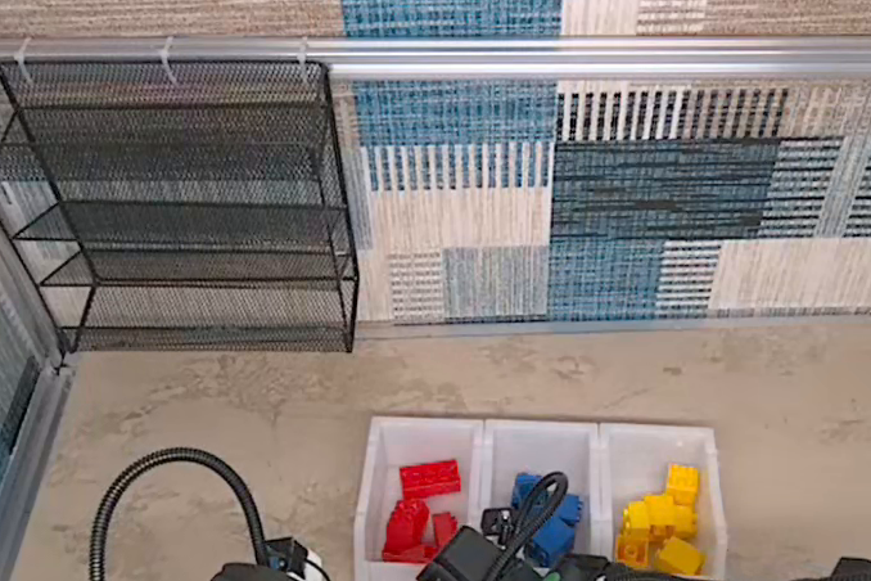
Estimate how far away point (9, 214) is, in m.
1.114
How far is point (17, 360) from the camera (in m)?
1.197
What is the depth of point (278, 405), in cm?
116.0
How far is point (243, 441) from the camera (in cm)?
113.1
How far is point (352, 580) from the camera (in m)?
0.966
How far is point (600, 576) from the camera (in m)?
0.659
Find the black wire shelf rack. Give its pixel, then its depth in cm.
(156, 206), 111.8 cm
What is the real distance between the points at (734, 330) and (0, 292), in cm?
89.2
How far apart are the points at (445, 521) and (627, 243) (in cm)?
41.6
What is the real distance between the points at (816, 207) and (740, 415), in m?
0.264
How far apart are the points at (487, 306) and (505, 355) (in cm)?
8.7
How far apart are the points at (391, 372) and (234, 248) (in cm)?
23.9
